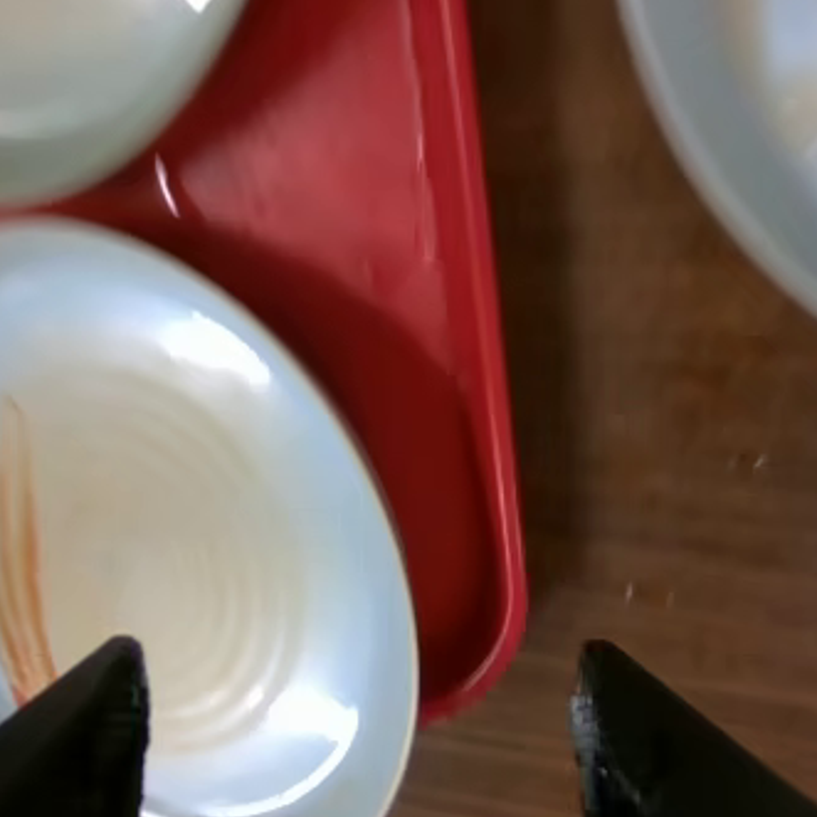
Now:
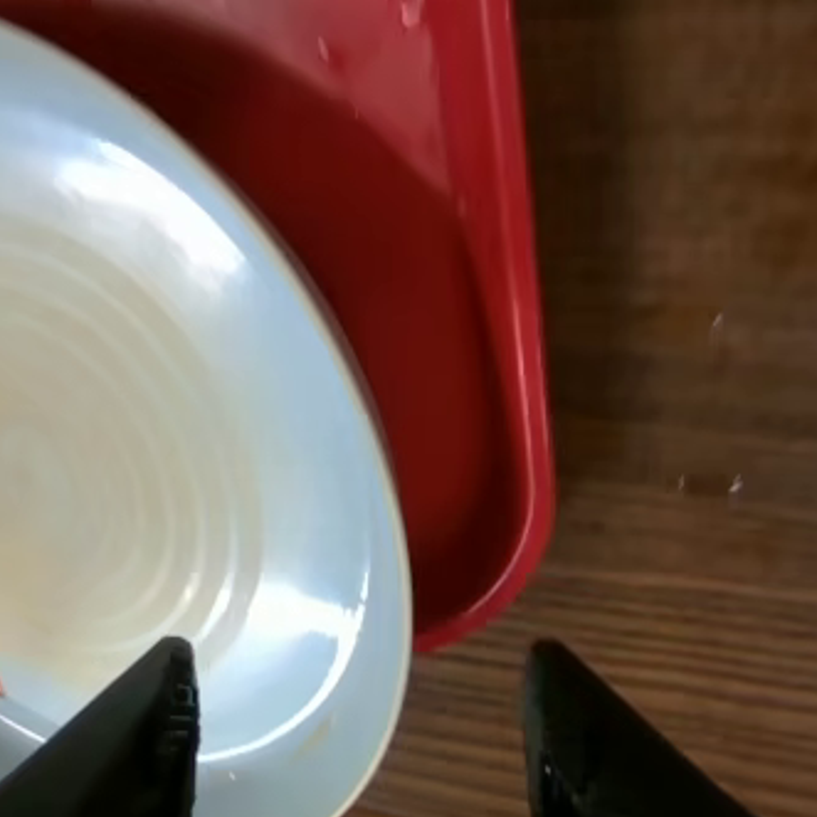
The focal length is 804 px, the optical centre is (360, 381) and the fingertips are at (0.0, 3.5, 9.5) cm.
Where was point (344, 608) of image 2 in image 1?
[361, 683]
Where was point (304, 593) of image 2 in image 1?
[334, 670]
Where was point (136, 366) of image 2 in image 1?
[214, 485]
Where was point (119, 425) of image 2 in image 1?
[196, 531]
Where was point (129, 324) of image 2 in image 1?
[212, 454]
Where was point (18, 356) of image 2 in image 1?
[121, 473]
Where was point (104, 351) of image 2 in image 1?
[190, 473]
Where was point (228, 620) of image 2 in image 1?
[270, 689]
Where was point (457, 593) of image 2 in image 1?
[453, 675]
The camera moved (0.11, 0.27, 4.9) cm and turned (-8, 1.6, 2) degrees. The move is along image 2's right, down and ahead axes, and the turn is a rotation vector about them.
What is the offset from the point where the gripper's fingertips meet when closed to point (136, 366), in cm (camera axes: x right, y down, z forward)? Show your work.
Same point in image 1: (214, 485)
Lens distortion: small
Without the rotation = (214, 485) rotated by (8, -1.6, -2) degrees = (194, 378)
Parallax in x = 194 - 136 = 58 px
Pixels from centre = 194 - 360 = -166 px
Depth = (focal length · move right - pixels from centre · move ahead) / parallax = (804 · 0.11 - (-166) · 4.9) / 58 = (88.44 - (-813.4)) / 58 = 901.84 / 58 = 15.5 cm
Right of the camera = (x - centre x) · depth / focal length = (136 - 360) · 15.5 / 804 = -4.3 cm
Down from the camera = (y - centre y) · depth / focal length = (366 - 381) · 15.5 / 804 = -0.3 cm
Offset = (right, down, depth) - fingertips = (-4.3, -0.3, 15.5) - (0.0, 3.5, 9.5) = (-4.3, -3.8, 6.0) cm
Is that point where the fingertips would close? no
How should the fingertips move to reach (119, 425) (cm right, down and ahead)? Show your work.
Same point in image 1: (196, 531)
Lens distortion: small
Without the rotation = (196, 531) rotated by (8, -1.6, -2) degrees = (179, 424)
Parallax in x = 179 - 119 = 60 px
Pixels from centre = 179 - 360 = -181 px
Depth = (focal length · move right - pixels from centre · move ahead) / parallax = (804 · 0.11 - (-181) · 4.9) / 60 = (88.44 - (-886.9)) / 60 = 975.34 / 60 = 16.3 cm
Right of the camera = (x - centre x) · depth / focal length = (119 - 360) · 16.3 / 804 = -4.9 cm
Down from the camera = (y - centre y) · depth / focal length = (425 - 381) · 16.3 / 804 = 0.9 cm
Offset = (right, down, depth) - fingertips = (-4.9, 0.9, 16.3) - (0.0, 3.5, 9.5) = (-4.9, -2.6, 6.8) cm
Is that point where the fingertips would close? no
